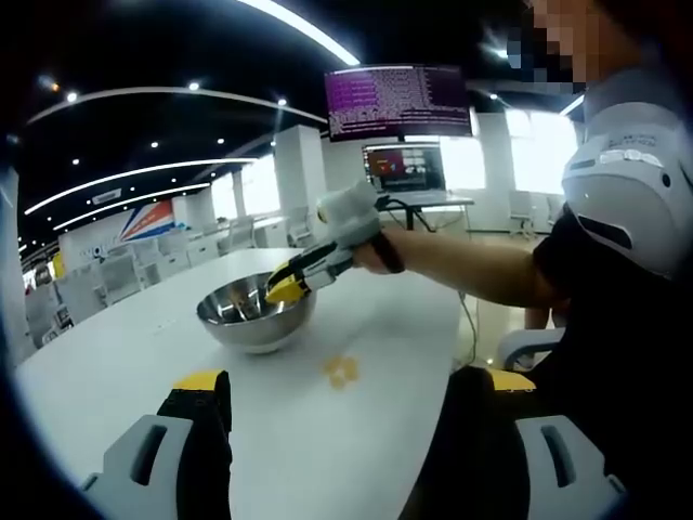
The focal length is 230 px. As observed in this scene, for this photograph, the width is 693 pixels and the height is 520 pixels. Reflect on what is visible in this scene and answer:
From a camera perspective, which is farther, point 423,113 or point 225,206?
point 225,206

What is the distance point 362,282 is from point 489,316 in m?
1.461

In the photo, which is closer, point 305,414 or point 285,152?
point 305,414

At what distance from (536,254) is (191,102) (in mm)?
3881

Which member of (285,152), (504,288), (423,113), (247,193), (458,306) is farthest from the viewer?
(247,193)

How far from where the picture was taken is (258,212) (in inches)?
193.62

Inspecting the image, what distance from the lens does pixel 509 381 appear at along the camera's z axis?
0.075 meters

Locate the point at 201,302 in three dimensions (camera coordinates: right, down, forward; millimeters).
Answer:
(-248, 62, 312)

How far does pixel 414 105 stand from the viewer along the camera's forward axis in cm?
76.3

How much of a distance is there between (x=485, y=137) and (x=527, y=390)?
15.144ft

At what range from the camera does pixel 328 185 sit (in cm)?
459.4

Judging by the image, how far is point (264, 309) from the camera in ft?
1.244

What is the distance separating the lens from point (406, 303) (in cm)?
42.8

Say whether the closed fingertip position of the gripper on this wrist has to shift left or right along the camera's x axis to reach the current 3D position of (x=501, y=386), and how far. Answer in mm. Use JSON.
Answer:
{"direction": "right", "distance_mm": 66}

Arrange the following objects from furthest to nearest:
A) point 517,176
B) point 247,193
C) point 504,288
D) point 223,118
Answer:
point 247,193
point 517,176
point 223,118
point 504,288

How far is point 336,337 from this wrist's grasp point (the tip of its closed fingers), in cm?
23.6

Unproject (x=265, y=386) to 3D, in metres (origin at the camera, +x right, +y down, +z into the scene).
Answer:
(-0.114, 0.157, 0.252)

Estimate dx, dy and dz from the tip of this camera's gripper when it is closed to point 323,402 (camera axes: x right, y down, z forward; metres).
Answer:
(-0.032, 0.105, 0.101)

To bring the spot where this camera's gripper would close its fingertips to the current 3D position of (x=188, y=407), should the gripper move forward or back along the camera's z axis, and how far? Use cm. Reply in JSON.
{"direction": "back", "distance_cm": 6.5}

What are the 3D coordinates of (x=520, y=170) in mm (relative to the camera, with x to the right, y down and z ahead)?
(3056, -1725, 3152)

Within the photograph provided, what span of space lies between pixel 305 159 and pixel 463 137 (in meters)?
3.719

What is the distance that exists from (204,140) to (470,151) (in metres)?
5.075

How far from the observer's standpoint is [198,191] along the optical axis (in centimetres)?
501.3

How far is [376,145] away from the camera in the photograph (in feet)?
2.914

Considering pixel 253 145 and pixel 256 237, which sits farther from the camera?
pixel 253 145

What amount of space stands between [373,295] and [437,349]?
217mm

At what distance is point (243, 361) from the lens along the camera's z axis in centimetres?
30.2
